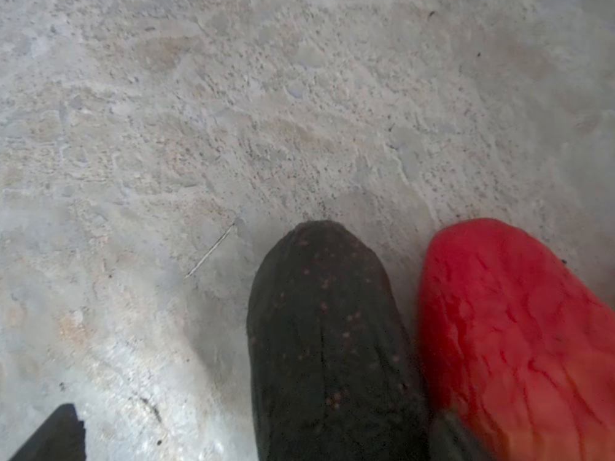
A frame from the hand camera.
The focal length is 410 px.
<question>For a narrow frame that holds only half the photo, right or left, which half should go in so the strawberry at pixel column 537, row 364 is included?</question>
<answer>right</answer>
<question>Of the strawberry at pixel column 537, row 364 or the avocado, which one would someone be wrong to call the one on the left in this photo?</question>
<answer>the strawberry</answer>
